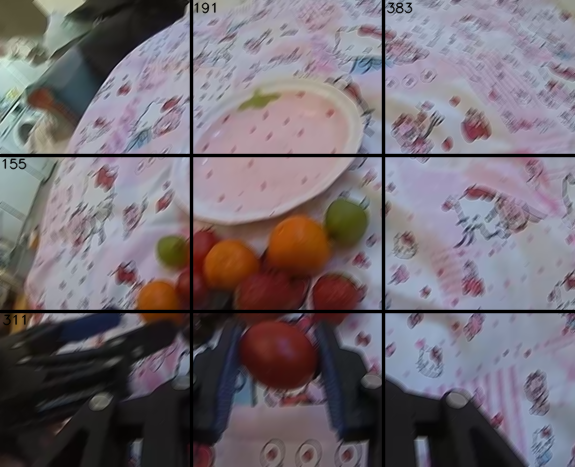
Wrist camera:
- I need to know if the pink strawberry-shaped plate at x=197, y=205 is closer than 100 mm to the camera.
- No
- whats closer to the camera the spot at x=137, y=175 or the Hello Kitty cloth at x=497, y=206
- The Hello Kitty cloth at x=497, y=206 sits closer.
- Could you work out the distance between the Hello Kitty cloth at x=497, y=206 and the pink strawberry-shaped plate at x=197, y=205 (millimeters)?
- That's roughly 247 mm.
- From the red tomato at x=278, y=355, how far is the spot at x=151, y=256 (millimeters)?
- 211 mm or so.
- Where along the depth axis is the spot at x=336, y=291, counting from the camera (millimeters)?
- That's 167 mm.
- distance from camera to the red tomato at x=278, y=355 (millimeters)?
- The red tomato at x=278, y=355 sits about 92 mm away.
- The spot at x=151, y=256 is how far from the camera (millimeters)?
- It's about 256 mm away.
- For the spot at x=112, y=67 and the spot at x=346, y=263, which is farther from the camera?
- The spot at x=112, y=67 is further away.
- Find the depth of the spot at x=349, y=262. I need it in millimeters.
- Approximately 197 mm.
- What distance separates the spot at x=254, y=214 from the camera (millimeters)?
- Its depth is about 221 mm.
